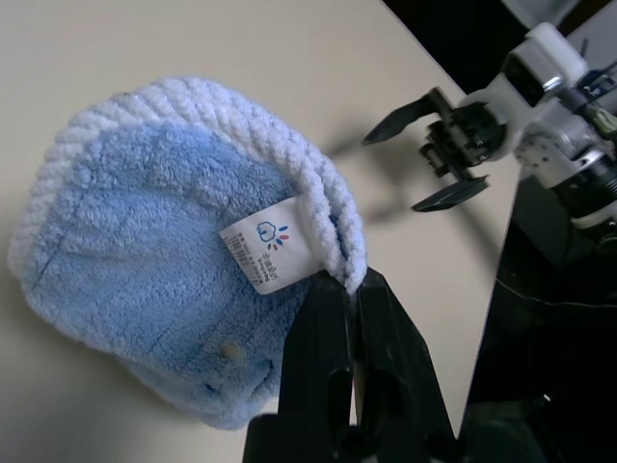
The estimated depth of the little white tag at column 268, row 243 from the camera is 4.4 inches.
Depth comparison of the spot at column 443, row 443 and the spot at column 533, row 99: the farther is the spot at column 533, row 99.
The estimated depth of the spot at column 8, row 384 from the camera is 6.8 inches.
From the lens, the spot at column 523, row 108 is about 11.9 inches away.
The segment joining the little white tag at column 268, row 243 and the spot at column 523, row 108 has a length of 11.1 inches.
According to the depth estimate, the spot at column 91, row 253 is 4.6 inches from the camera.
